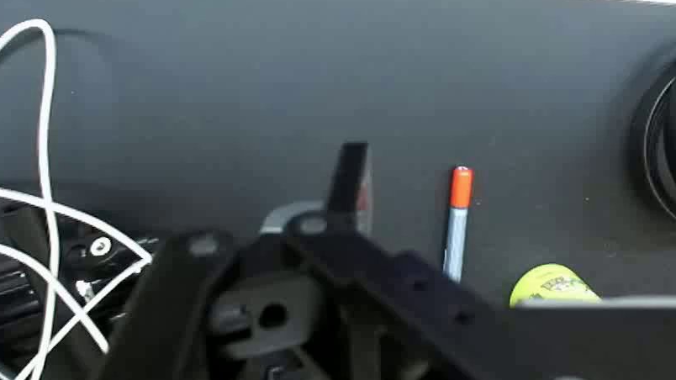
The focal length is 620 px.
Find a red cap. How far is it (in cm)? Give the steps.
Position in the image: (460, 174)
Edge pixels: (459, 208), (463, 167)
Apparent size = sqrt((463 - 459)**2 + (208 - 167)**2) = 41 px
Real size ~ 4.1 cm
Depth = focal length * real size / apparent size = 620 * 4.1 / 41 = 62.0 cm
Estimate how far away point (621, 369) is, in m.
0.083
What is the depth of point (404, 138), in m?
0.590
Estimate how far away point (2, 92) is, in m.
0.499
